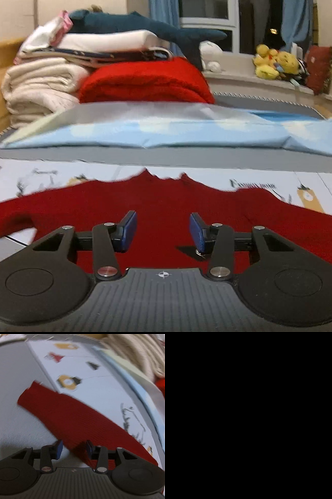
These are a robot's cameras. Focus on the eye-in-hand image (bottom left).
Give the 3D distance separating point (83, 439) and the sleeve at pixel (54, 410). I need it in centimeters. 7.9 centimeters
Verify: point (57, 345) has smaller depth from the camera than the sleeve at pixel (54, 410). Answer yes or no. no
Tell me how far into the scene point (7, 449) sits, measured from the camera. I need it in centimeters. 11.9 centimeters
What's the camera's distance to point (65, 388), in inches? 8.7 inches
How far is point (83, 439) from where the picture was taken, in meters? 0.176 meters
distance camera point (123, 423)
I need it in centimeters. 27.5 centimeters
